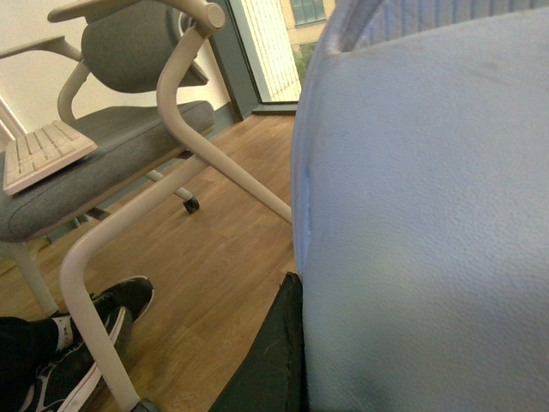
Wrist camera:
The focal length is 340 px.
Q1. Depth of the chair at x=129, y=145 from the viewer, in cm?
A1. 52.8 cm

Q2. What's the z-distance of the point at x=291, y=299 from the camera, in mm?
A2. 76 mm

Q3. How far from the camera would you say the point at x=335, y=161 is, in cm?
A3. 7.2 cm

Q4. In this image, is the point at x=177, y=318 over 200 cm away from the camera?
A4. no

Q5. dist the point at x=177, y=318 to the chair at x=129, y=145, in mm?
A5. 407 mm

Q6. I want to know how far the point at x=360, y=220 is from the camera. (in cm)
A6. 6.7 cm

